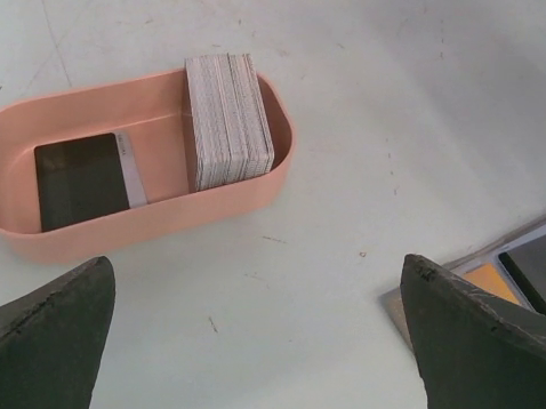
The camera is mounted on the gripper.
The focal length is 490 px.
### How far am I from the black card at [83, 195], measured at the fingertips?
Roughly 20.0 centimeters.

